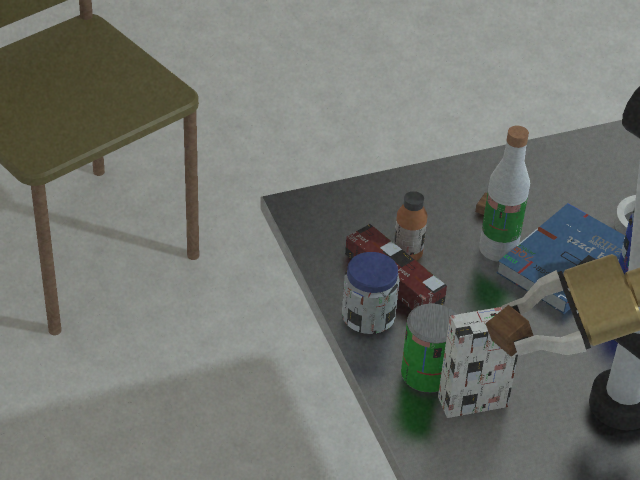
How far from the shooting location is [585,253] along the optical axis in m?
2.235

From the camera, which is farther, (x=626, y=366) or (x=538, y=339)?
(x=626, y=366)

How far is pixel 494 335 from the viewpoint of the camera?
166.6 cm

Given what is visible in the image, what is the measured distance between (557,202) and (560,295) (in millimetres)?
239

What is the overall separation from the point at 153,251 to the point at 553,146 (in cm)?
124.3

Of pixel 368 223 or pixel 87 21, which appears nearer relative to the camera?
pixel 368 223

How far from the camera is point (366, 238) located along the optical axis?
222.1 cm

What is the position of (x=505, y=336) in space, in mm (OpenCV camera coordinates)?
(208, 108, 1643)

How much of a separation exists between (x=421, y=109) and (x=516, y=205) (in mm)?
1697

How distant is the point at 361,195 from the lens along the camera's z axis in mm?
2350

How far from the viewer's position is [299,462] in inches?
117.33

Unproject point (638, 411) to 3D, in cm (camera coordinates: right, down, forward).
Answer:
(43.3, 23.3, 199.6)

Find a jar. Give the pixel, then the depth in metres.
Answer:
(370,293), 2.071 metres

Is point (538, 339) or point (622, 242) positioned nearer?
point (538, 339)

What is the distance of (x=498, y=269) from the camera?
7.312 feet

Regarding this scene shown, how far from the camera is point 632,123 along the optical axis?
163.7cm

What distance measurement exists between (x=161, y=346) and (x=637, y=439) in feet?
4.670

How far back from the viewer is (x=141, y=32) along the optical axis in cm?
404.5
